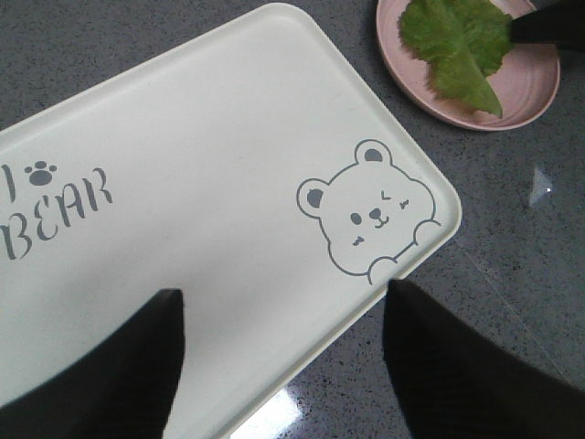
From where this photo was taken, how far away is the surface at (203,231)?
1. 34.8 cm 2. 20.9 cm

1

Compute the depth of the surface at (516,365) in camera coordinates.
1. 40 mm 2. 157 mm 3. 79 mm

3

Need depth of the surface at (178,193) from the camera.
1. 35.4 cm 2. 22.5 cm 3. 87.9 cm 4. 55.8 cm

1

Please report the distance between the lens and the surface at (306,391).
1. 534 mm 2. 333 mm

2

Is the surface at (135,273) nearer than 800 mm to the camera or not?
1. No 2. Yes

2

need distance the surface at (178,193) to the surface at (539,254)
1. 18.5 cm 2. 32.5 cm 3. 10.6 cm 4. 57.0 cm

2

